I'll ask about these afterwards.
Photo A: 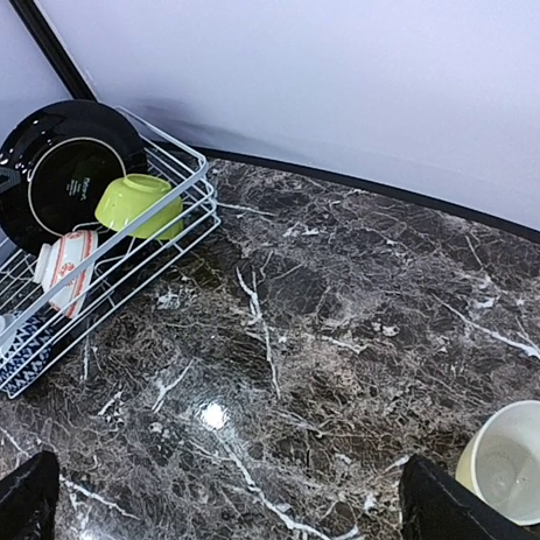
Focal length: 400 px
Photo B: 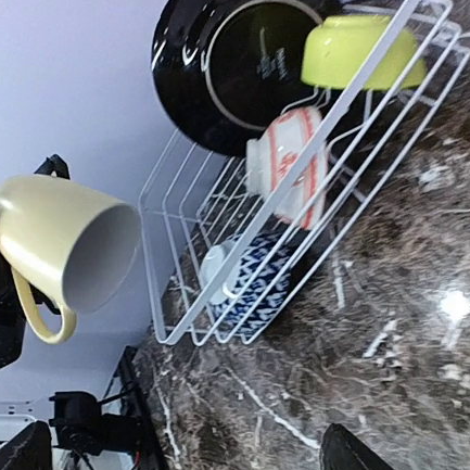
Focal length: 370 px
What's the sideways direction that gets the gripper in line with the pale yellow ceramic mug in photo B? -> left
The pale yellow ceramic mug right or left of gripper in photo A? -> right
